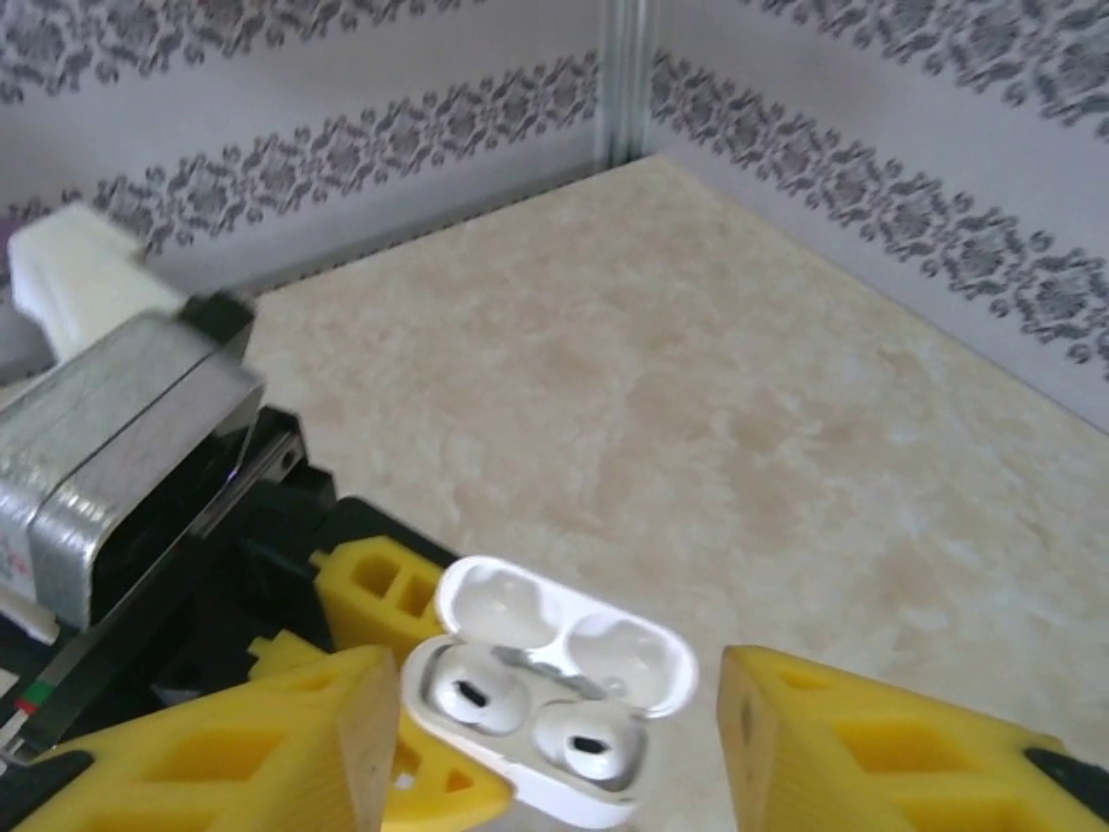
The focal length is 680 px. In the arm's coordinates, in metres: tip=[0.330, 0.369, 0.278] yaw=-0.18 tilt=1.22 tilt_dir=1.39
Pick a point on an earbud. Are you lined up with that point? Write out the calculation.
Earbud: at (475, 692)
Where the gripper would land if it went straight down: (562, 807)
Error right in the picture ≈ -0.019 m
Error up in the picture ≈ 0.019 m
Picture right, in the arm's axes = (cos(yaw), sin(yaw)) = (cos(-0.18), sin(-0.18)) = (0.984, -0.179)
Picture up, in the arm's axes = (-sin(yaw), cos(yaw)) = (0.179, 0.984)
Move = error right × picture right + error up × picture up = -0.019 × (0.984, -0.179) + 0.019 × (0.179, 0.984) = (-0.015, 0.022) m
Goal = tip + move = (0.330, 0.369) + (-0.015, 0.022) = (0.315, 0.391) m
Length of the move = √((-0.015)² + 0.022²) = 0.027 m
Lined up (within 0.02 m)? 0.027 ≥ 0.02, so no
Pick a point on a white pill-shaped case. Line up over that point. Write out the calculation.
White pill-shaped case: at (548, 683)
Where the gripper would land if it went straight down: (562, 807)
Error right in the picture ≈ -0.003 m
Error up in the picture ≈ 0.023 m
Picture right, in the arm's axes = (cos(yaw), sin(yaw)) = (cos(-0.18), sin(-0.18)) = (0.984, -0.179)
Picture up, in the arm's axes = (-sin(yaw), cos(yaw)) = (0.179, 0.984)
Move = error right × picture right + error up × picture up = -0.003 × (0.984, -0.179) + 0.023 × (0.179, 0.984) = (0.001, 0.023) m
Goal = tip + move = (0.330, 0.369) + (0.001, 0.023) = (0.331, 0.392) m
Length of the move = √(0.001² + 0.023²) = 0.023 m
Lined up before moving (within 0.02 m)? 0.023 ≥ 0.02, so no
